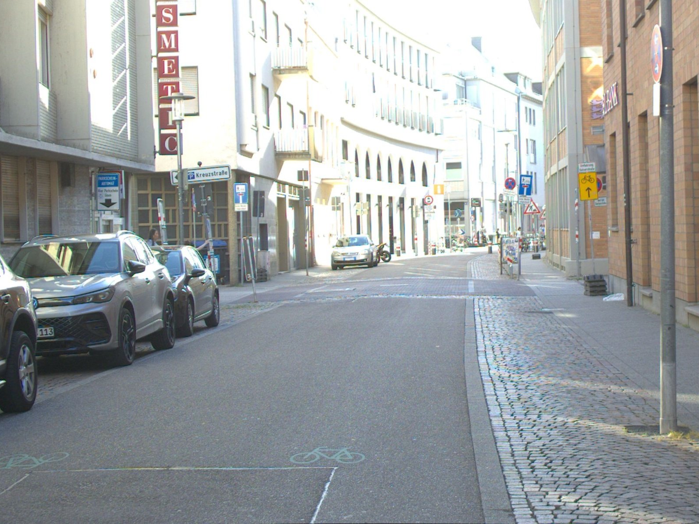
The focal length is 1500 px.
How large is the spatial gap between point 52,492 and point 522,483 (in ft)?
9.44

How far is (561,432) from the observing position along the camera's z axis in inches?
444

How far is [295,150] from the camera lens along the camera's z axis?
182 ft

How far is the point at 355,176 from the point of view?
7155 cm

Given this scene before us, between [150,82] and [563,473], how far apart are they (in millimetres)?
26879

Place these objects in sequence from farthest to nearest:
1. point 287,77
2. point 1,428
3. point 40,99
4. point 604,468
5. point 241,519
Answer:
1. point 287,77
2. point 40,99
3. point 1,428
4. point 604,468
5. point 241,519

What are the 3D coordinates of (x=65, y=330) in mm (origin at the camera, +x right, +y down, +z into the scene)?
(-3259, 782, 17253)

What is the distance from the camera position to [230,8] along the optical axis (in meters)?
46.5

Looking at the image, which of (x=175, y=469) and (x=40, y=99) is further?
(x=40, y=99)

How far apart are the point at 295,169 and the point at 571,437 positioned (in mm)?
46595

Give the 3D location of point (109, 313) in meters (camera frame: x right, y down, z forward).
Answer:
(-2.79, 0.59, 17.43)

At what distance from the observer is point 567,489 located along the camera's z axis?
8.88 m

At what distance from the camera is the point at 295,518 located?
8.20 meters

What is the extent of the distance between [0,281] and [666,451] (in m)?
6.00

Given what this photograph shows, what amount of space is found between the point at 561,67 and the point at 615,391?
4295 centimetres

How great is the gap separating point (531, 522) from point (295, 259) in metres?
51.5

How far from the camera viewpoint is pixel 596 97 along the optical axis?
45.6 m

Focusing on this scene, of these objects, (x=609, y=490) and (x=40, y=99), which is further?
(x=40, y=99)

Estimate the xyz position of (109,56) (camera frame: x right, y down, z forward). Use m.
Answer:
(-4.96, -4.23, 31.04)

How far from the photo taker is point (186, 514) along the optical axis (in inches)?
325

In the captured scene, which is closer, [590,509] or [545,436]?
[590,509]

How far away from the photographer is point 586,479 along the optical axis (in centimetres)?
917

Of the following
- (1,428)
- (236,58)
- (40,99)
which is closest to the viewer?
(1,428)
